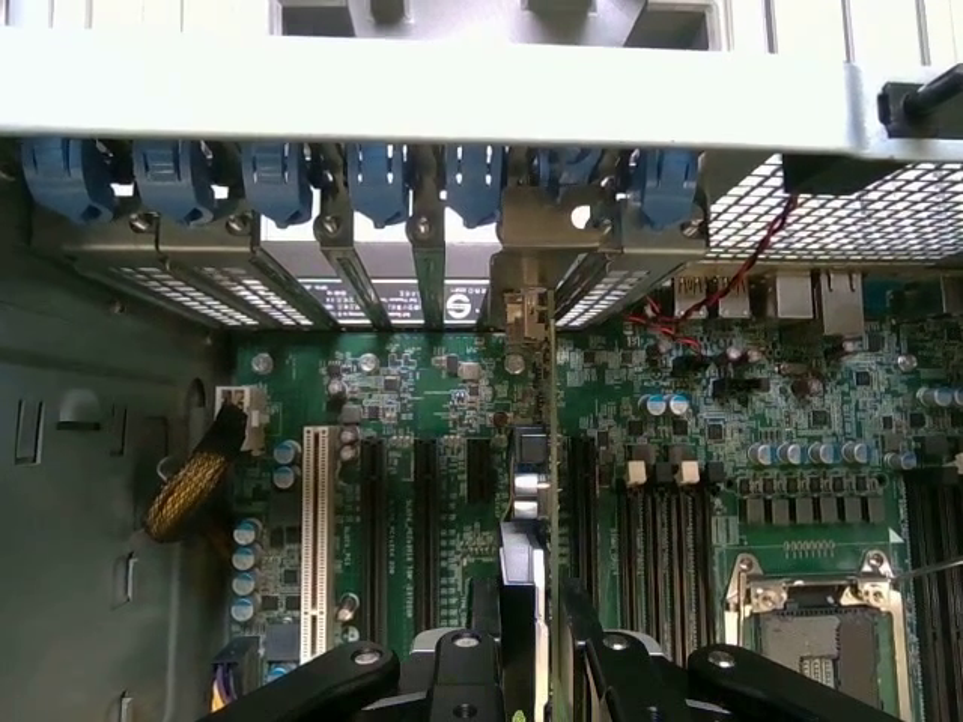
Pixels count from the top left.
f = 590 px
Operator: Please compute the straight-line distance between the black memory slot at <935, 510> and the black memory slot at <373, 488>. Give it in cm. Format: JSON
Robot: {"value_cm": 23.3}
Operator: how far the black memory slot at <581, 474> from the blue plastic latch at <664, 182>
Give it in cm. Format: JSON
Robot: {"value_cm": 14.0}
